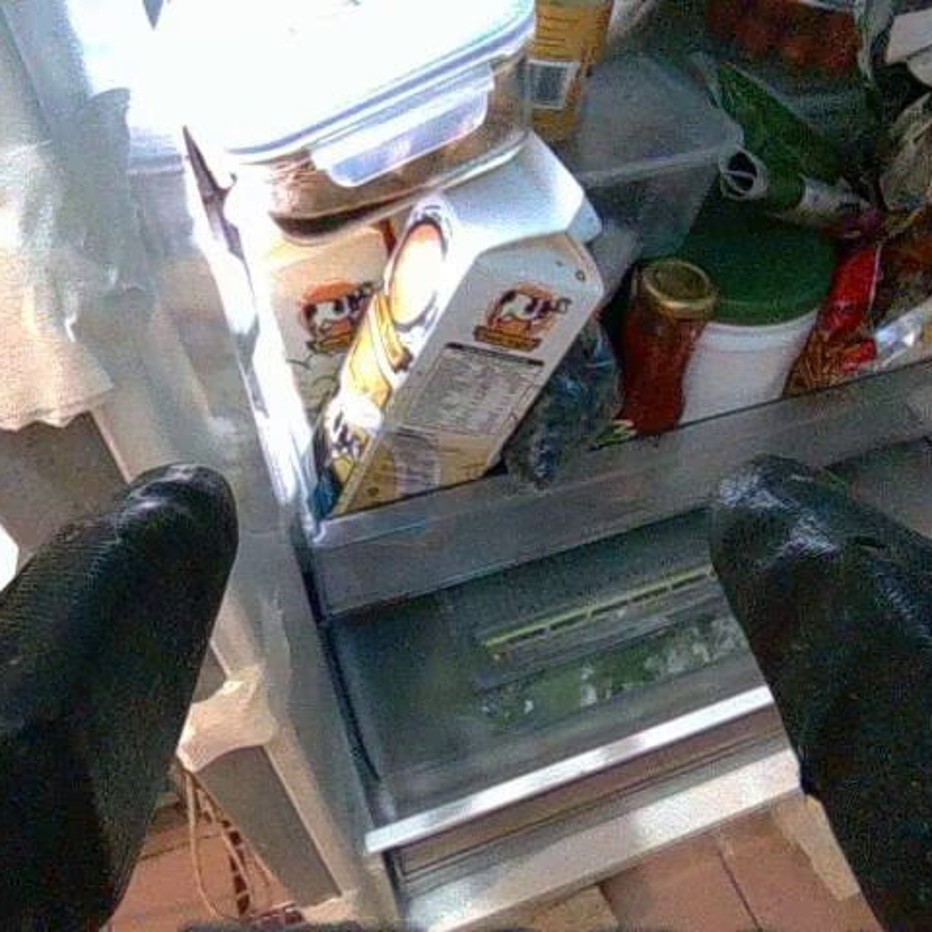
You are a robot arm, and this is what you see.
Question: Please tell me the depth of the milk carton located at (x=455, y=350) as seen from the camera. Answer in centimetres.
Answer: Roughly 34 centimetres from the viewpoint.

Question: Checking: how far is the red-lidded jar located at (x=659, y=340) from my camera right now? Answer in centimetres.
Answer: That's 40 centimetres.

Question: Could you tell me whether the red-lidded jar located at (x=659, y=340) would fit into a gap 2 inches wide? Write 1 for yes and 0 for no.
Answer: 1

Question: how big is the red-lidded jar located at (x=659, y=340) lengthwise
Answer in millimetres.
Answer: I'd say 97 millimetres.

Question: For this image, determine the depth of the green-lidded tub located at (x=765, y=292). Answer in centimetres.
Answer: Estimated at 41 centimetres.

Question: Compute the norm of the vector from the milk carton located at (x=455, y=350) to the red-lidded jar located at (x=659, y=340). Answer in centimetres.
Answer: approx 12 centimetres

